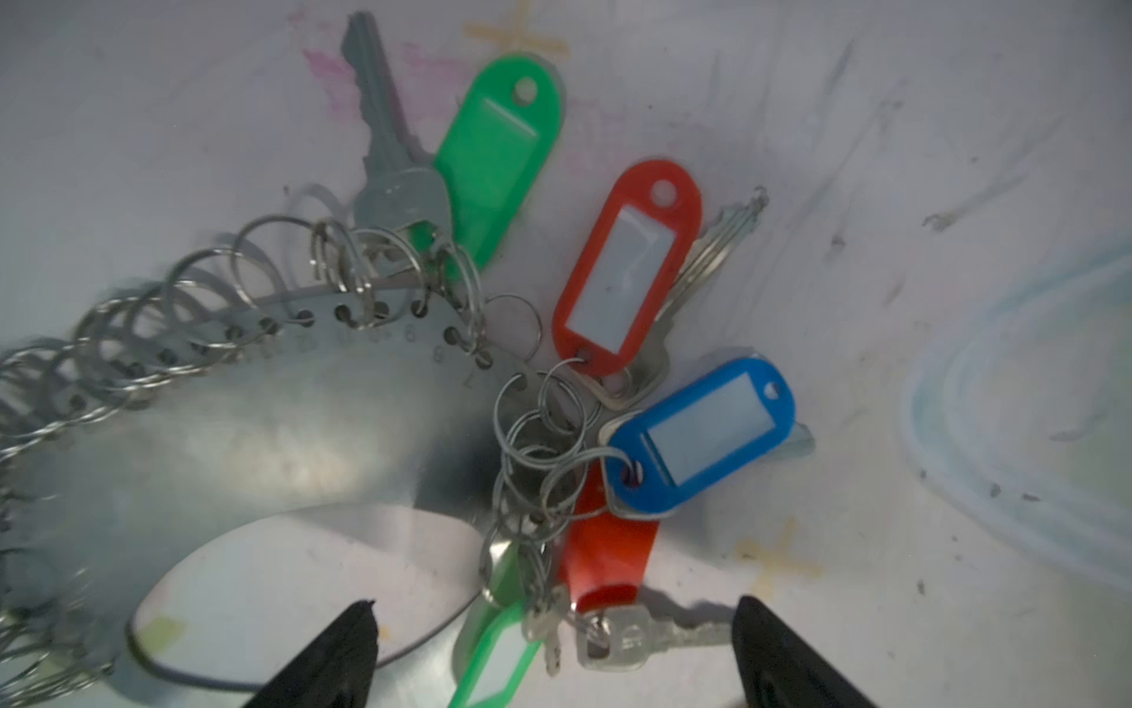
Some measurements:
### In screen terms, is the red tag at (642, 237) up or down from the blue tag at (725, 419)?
up

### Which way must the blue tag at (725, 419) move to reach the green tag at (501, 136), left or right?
left

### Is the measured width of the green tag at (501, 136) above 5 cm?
no

